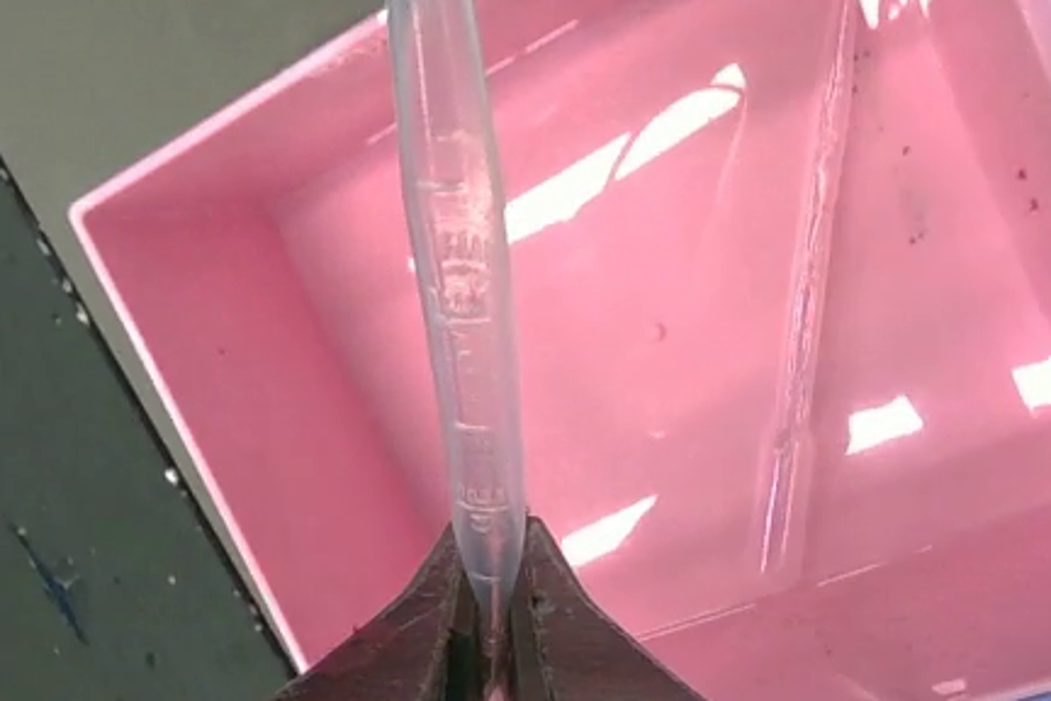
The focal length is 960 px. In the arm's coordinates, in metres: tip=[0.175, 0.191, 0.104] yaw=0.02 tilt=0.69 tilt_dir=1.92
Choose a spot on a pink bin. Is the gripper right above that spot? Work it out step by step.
Pink bin: at (307, 278)
Spot straight below the gripper: (602, 409)
Gap right in the image ≈ -0.078 m
Gap up in the image ≈ 0.030 m
Image right, in the arm's axes = (cos(yaw), sin(yaw)) = (cos(0.02), sin(0.02)) = (1.000, 0.020)
Image up, in the arm's axes = (-sin(yaw), cos(yaw)) = (-0.020, 1.000)
Move = gap right * image right + gap up * image up = -0.078 * (1.000, 0.020) + 0.030 * (-0.020, 1.000) = (-0.079, 0.028) m
New position = tip + move = (0.175, 0.191) + (-0.079, 0.028) = (0.096, 0.219) m
Distance to move = sqrt((-0.079)^2 + 0.028^2) = 0.084 m
Lined up (within 0.02 m)? 0.084 >= 0.02, so no
